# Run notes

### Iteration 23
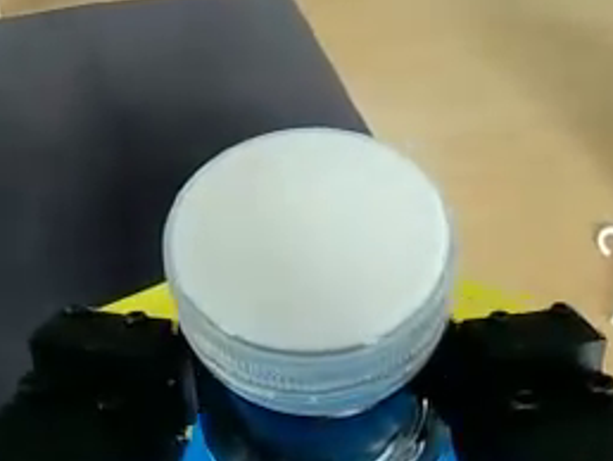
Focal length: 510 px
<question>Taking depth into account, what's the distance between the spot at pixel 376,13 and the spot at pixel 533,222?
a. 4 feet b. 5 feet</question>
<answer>a</answer>
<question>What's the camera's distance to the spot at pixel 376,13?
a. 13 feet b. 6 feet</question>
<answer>b</answer>
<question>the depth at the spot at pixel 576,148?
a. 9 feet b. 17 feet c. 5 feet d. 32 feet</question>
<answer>c</answer>

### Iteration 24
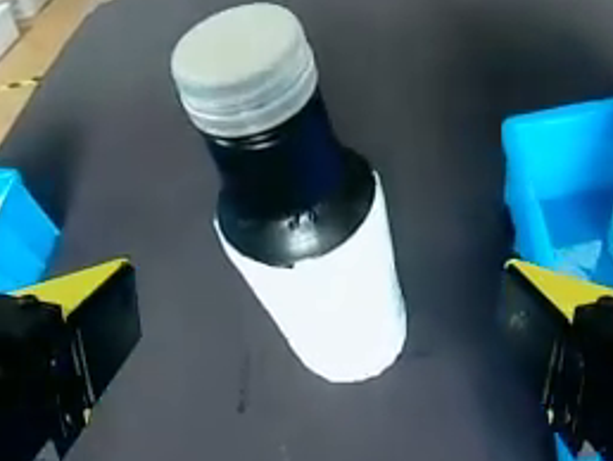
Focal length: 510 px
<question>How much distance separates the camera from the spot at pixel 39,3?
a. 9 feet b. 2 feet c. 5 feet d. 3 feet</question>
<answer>a</answer>
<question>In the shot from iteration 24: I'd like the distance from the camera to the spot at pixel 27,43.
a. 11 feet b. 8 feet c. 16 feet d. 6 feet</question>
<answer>b</answer>
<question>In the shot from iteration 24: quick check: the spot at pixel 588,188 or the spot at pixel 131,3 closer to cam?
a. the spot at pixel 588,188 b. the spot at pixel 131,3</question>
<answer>a</answer>
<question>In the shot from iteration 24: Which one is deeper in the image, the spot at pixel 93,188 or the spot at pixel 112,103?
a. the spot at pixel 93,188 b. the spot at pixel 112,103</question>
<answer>b</answer>
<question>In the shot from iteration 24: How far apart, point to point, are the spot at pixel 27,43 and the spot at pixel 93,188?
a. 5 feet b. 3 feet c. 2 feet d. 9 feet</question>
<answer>d</answer>
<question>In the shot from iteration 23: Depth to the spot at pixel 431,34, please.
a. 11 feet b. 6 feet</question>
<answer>b</answer>
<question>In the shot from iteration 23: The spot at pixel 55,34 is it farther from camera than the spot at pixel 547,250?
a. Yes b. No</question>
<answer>b</answer>
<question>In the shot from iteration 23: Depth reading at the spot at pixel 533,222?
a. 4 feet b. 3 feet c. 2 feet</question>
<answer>a</answer>
